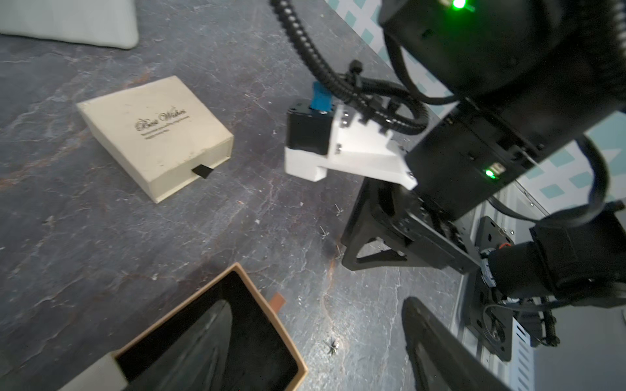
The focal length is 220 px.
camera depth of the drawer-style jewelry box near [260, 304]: 6.4 in
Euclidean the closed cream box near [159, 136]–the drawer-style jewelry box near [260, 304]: 5.8 in
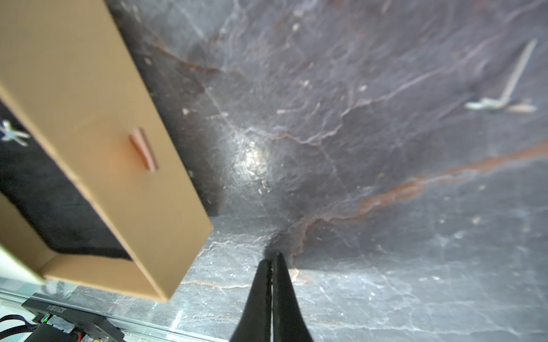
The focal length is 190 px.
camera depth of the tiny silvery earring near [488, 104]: 1.8 in
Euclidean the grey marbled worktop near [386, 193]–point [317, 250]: 1.5 in
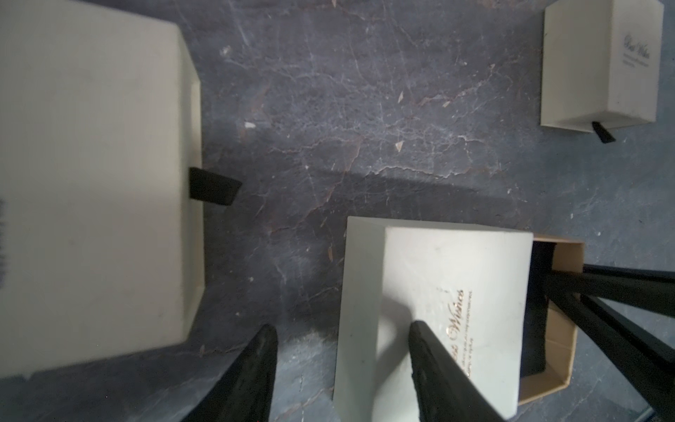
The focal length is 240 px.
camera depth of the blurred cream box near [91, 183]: 2.1 in
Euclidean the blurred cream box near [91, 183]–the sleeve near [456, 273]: 4.9 in
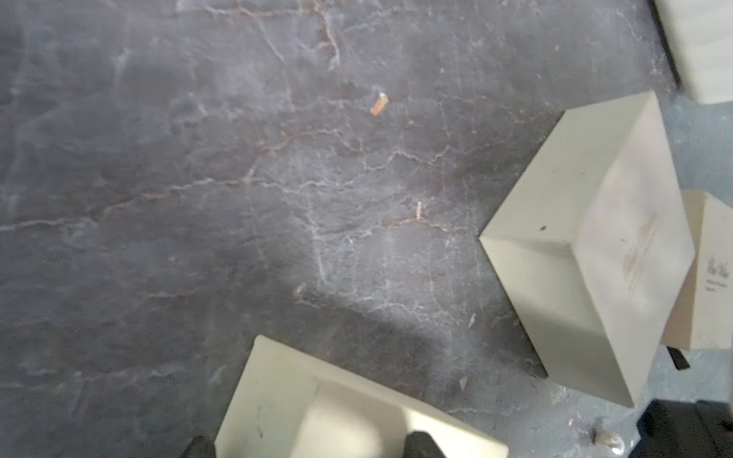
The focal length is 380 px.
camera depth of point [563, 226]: 6.0 in
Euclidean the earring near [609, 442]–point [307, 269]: 9.5 in
